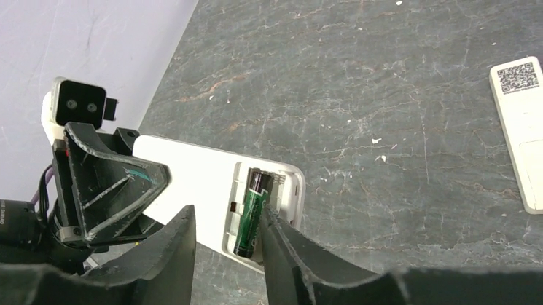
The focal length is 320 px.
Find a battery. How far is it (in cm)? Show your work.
Location: (260, 180)
Edges: (244, 257), (262, 172)
Size in pixels = √((262 − 244)² + (257 − 172)²) = 87 px
Physical size ≈ 4.2 cm
Depth = focal length × physical size ÷ size in pixels = 320 × 4.2 ÷ 87 = 15.4 cm
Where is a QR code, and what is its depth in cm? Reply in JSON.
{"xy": [518, 76], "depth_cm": 29.8}
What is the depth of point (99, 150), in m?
0.232
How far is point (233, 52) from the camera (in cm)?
59.2
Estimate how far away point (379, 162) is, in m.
0.369
